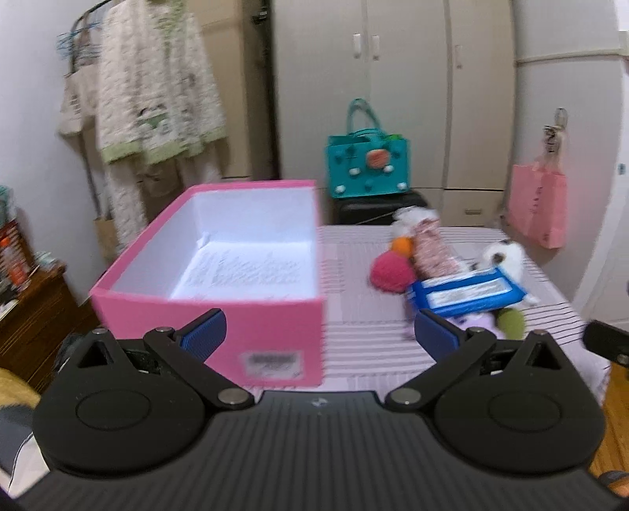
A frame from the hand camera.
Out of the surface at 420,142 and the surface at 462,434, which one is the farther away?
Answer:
surface at 420,142
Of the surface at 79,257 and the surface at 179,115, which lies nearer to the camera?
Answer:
surface at 179,115
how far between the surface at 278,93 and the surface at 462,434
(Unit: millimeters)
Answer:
1169
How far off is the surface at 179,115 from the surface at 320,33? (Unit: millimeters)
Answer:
608
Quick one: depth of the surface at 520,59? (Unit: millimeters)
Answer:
888
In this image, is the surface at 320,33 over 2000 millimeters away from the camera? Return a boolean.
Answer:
false
